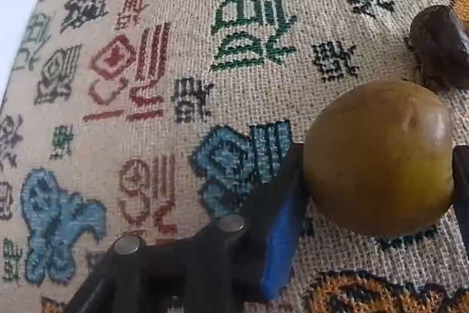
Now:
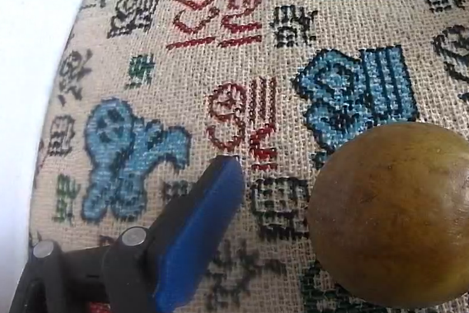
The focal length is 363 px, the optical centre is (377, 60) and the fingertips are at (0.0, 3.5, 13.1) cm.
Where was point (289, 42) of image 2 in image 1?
[187, 118]
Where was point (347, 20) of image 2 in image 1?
[240, 94]
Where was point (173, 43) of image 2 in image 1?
[89, 115]
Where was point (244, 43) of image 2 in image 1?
[148, 118]
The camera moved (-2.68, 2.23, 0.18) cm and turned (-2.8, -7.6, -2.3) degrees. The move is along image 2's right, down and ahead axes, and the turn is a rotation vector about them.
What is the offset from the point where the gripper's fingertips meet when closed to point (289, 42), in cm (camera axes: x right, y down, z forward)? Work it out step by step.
Match in image 1: (187, 118)
Lens distortion: too large to triangulate
Depth by eye ≈ 14.9 cm
Right of the camera = (x - centre x) · depth / focal length = (289 - 377) · 14.9 / 363 = -3.6 cm
Down from the camera = (y - centre y) · depth / focal length = (42 - 60) · 14.9 / 363 = -0.7 cm
From the fingertips = (right, down, depth) - fingertips = (-3.6, -0.7, 14.9) - (0.0, 3.5, 13.1) = (-3.6, -4.2, 1.8) cm
Would closing now pinch that exact spot? no
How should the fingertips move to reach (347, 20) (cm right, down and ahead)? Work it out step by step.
Match in image 1: (240, 94)
Lens distortion: too large to triangulate
Depth by eye ≈ 15.4 cm
Right of the camera = (x - centre x) · depth / focal length = (347 - 377) · 15.4 / 363 = -1.3 cm
Down from the camera = (y - centre y) · depth / focal length = (20 - 60) · 15.4 / 363 = -1.7 cm
From the fingertips = (right, down, depth) - fingertips = (-1.3, -1.7, 15.4) - (0.0, 3.5, 13.1) = (-1.3, -5.2, 2.3) cm
Would closing now pinch that exact spot? no
